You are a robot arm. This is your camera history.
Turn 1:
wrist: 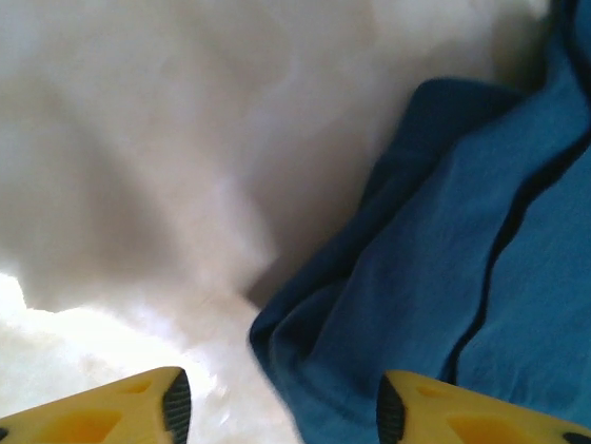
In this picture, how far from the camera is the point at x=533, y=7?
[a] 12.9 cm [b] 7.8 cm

[a]

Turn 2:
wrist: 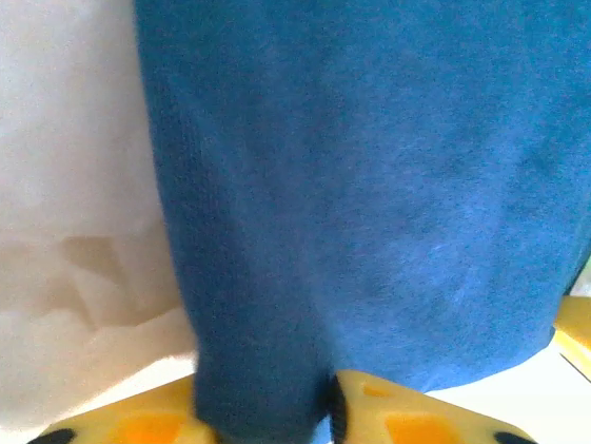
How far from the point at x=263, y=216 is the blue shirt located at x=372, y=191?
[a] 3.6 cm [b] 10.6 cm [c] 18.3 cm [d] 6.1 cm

[a]

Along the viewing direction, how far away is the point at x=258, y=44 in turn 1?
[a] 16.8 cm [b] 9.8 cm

[b]

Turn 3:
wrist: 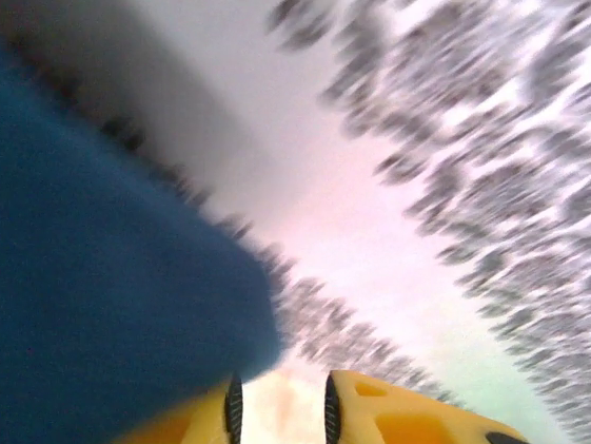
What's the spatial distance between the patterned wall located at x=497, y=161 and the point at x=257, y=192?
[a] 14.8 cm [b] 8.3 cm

[b]

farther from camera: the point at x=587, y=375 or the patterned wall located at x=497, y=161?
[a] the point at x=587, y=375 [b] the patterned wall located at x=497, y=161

[a]

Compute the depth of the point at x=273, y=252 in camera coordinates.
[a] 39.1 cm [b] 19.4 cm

[b]

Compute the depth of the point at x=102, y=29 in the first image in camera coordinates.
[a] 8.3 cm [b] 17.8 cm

[a]

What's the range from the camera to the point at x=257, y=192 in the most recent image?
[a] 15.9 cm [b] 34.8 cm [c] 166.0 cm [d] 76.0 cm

[a]

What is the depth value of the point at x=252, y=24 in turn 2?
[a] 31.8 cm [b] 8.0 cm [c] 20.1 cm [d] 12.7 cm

[b]

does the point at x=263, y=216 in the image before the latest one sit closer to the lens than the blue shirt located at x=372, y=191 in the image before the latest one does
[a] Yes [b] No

[a]

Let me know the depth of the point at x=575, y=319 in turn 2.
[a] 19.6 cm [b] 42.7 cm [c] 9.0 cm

[a]

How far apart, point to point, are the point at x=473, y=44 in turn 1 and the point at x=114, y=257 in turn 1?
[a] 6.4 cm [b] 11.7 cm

[b]

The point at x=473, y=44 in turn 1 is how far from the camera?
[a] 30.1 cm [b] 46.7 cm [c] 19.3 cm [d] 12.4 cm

[d]

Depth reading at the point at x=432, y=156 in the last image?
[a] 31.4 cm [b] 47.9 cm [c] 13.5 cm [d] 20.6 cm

[c]

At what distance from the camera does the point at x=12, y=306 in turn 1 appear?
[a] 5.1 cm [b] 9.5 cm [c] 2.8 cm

[b]

